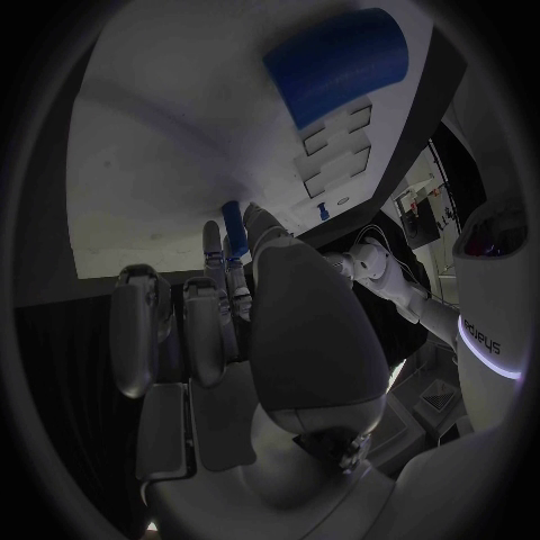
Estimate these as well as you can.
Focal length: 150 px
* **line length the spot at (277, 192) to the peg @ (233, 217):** 6.1 cm.
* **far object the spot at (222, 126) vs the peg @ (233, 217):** The peg @ (233, 217).
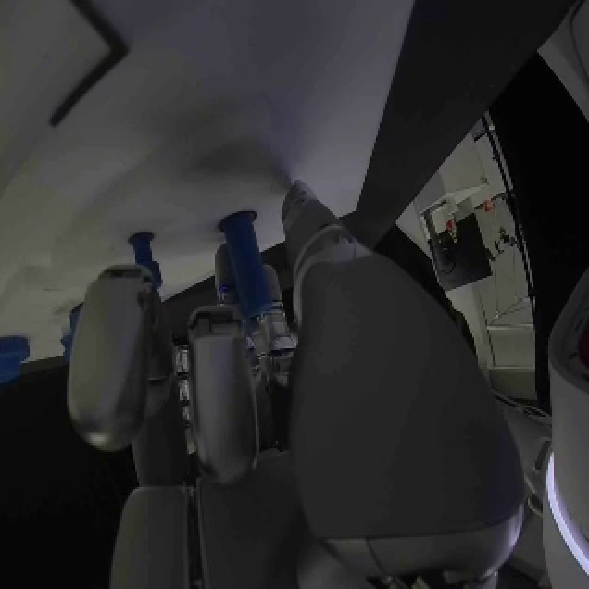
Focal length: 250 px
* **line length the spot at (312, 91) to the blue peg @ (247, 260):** 7.2 cm.
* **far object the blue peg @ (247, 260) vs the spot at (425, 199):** The spot at (425, 199).
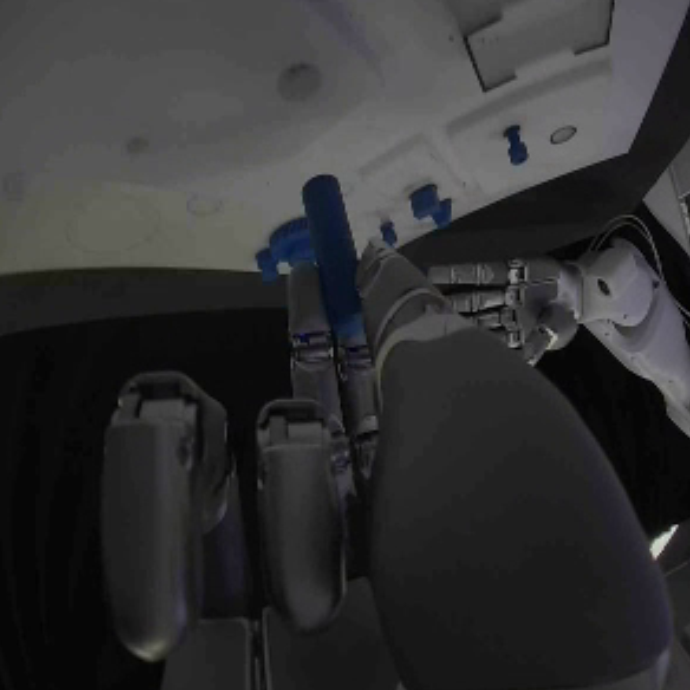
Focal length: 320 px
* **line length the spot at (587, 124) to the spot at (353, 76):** 17.9 cm.
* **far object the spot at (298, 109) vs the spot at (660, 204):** The spot at (660, 204).
